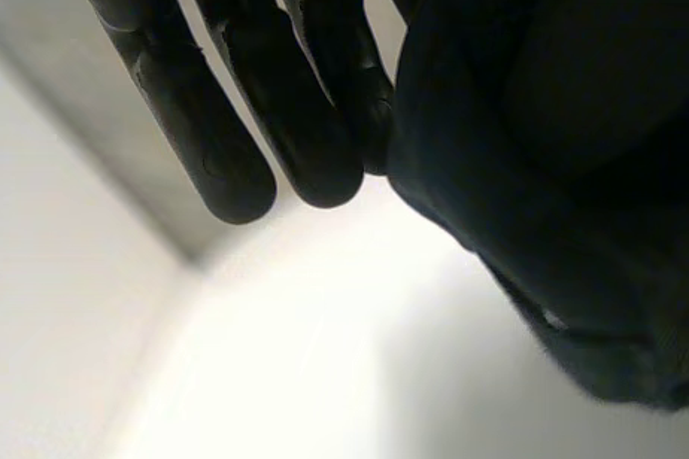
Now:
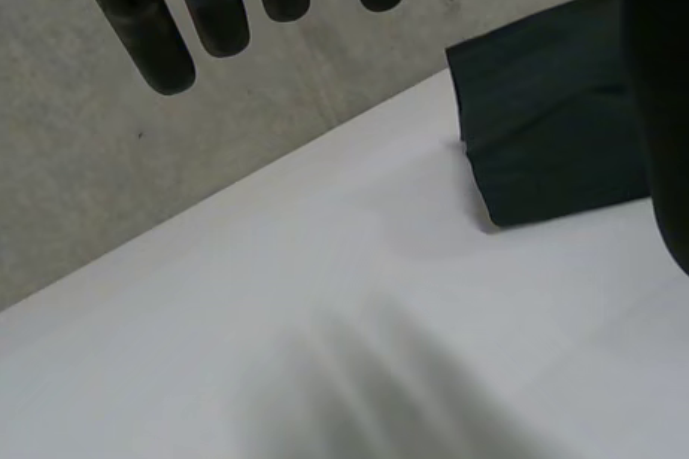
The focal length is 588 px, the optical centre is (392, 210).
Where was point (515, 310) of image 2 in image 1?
out of view
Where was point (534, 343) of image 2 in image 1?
out of view
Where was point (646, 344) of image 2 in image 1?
out of view
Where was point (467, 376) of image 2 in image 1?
out of view
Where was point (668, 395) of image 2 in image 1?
out of view
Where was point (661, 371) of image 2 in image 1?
out of view
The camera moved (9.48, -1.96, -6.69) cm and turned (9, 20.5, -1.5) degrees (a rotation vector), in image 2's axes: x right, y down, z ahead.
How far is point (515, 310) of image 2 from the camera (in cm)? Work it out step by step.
In image 1: out of view, so can't triangulate
Depth by eye ≈ 27.7 cm
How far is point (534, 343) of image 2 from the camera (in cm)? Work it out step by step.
In image 1: out of view, so can't triangulate
Depth by eye ≈ 25.4 cm
